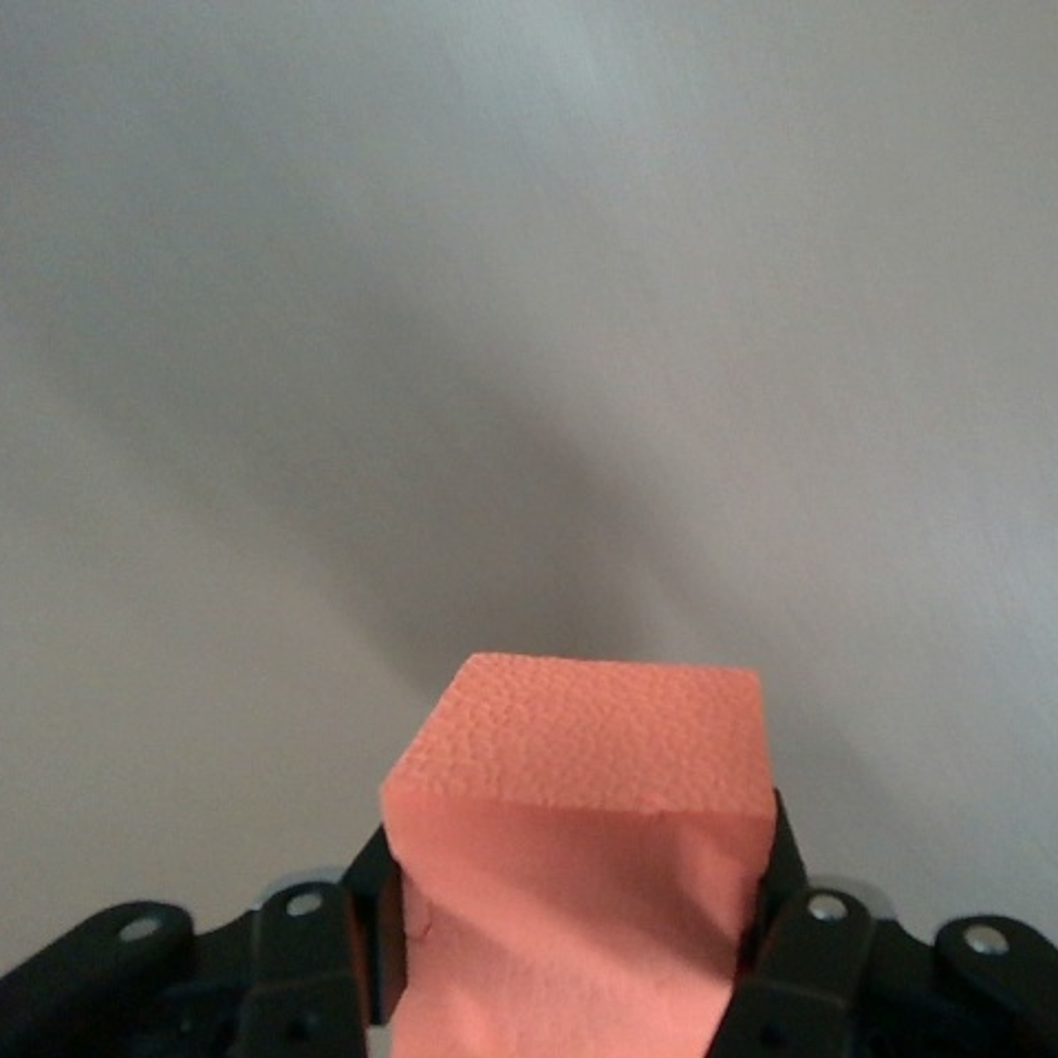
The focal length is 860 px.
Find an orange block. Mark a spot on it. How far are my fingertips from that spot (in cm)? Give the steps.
Where the fingertips would meet: at (592, 861), depth ~ 16.4 cm
Orange block: at (583, 805), depth ~ 12.5 cm
Forward = object depth - fingertip depth = 12.5 - 16.4 = -3.9 cm
Right of the fingertips ~ 0.1 cm
Down from the fingertips ~ -2.3 cm
Straight-line distance = sqrt(forward**2 + right**2 + down**2) = sqrt((-3.9)**2 + 0.1**2 + (-2.3)**2) = 4.5 cm
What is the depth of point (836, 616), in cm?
24.2
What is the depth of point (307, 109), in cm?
23.6
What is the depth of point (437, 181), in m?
0.235
